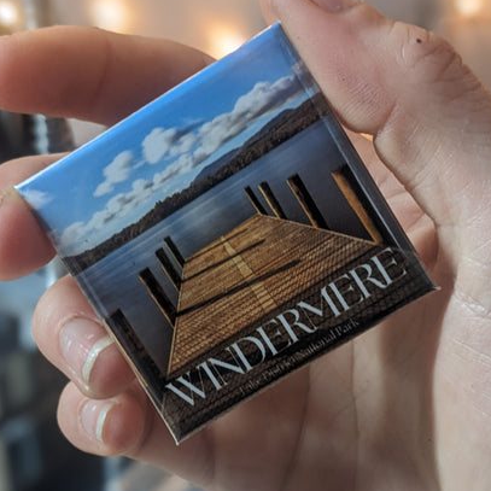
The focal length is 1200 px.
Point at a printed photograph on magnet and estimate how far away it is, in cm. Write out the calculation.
Location: (227, 234)
Opposite edges: (97, 310), (354, 155)
Apparent size = √((354 − 97)² + (310 − 155)²) = 300 px
Real size ≈ 5.0 cm
Depth = focal length × real size / apparent size = 1200 × 5.0 / 300 = 20.0 cm
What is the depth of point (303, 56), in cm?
20.0
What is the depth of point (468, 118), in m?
0.191
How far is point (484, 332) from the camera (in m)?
0.200
